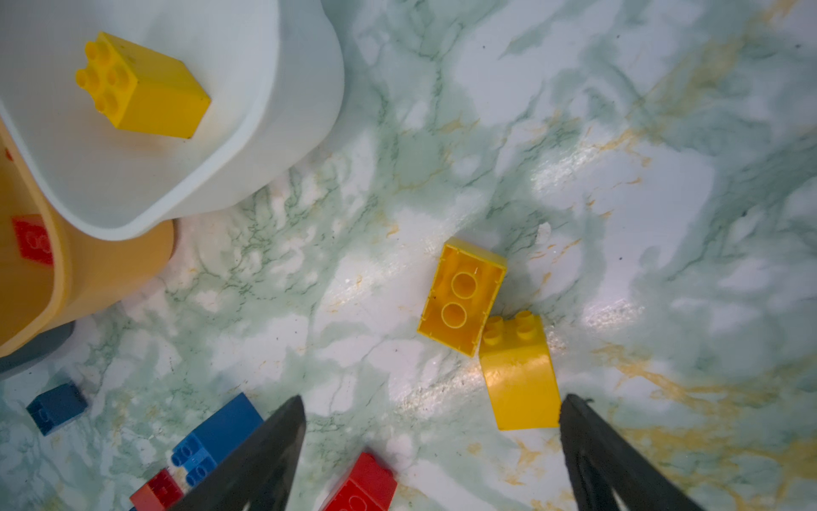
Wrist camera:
[request] Quick check: is the yellow cube brick at pixel column 143, row 87 left or right of the hand in the frame?
[reply] left
[request] Are the gripper's fingertips right or left of the red lego at pixel column 370, row 485 from this viewpoint?
[reply] right
[request] Using the yellow cube brick at pixel column 143, row 87 as the anchor, which vertical direction in the image is the blue cube at pixel column 239, row 410? Answer up or down.
[reply] down
[request] Which direction should the gripper move sideways to give the blue cube at pixel column 239, row 410 a wide berth?
[reply] right
[request] does moving the yellow cube brick at pixel column 143, row 87 to the blue cube at pixel column 239, row 410 mean bringing it closer to the camera or farther from the camera?
[reply] farther
[request] is the red lego at pixel column 370, row 485 down or up from the yellow cube brick at pixel column 143, row 87 in the frame
[reply] down
